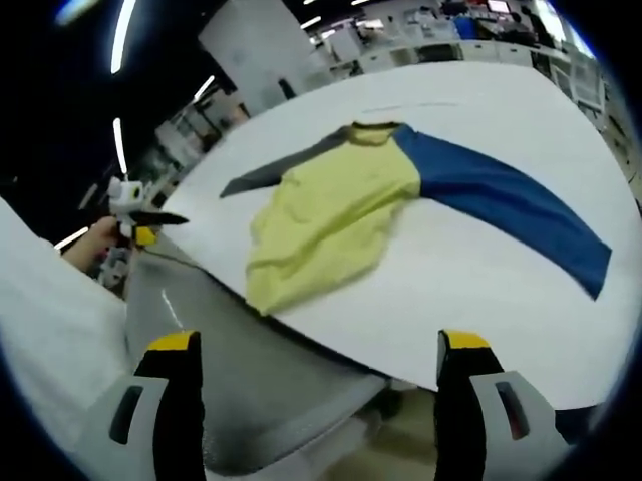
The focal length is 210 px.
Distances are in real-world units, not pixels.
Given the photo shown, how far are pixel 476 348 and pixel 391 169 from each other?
304 millimetres

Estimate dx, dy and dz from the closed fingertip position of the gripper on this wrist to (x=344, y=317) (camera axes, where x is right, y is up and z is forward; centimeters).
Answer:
(1.8, -2.9, 9.6)

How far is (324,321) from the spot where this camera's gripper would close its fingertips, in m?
0.111

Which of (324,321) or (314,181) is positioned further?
(314,181)

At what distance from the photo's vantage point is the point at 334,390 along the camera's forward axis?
6.23 inches

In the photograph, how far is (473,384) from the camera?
4.51 inches

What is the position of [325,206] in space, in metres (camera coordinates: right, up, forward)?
(0.012, 0.054, 0.338)

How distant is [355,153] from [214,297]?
39.3cm

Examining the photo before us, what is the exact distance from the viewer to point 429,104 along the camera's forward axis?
0.402 m

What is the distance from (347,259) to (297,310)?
0.296 ft

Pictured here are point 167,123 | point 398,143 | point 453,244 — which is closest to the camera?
point 453,244

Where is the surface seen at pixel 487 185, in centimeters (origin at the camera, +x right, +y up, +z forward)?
(22.0, 7.1, 20.7)

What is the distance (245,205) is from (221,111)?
4.521 m

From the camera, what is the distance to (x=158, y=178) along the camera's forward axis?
4132 mm

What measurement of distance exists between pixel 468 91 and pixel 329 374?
0.706 meters

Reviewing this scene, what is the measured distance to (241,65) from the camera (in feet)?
7.381

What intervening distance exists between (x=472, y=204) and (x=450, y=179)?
5.0 centimetres

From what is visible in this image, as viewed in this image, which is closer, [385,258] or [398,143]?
[385,258]

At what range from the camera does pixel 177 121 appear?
354.6 cm

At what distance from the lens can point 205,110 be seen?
3.579 metres

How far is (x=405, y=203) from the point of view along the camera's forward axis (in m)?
0.273

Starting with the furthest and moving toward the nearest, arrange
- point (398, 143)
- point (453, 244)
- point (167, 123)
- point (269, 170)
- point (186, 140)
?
point (186, 140) → point (167, 123) → point (269, 170) → point (398, 143) → point (453, 244)

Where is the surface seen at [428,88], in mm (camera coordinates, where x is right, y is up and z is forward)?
(340, 466, 464)

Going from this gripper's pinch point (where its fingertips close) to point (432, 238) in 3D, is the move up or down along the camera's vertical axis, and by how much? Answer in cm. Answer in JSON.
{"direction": "up", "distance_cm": 5.7}

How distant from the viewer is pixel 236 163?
819mm

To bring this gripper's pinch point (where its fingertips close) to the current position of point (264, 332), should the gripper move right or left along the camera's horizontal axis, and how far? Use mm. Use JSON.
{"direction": "left", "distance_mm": 87}

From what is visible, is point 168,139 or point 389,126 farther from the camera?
point 168,139
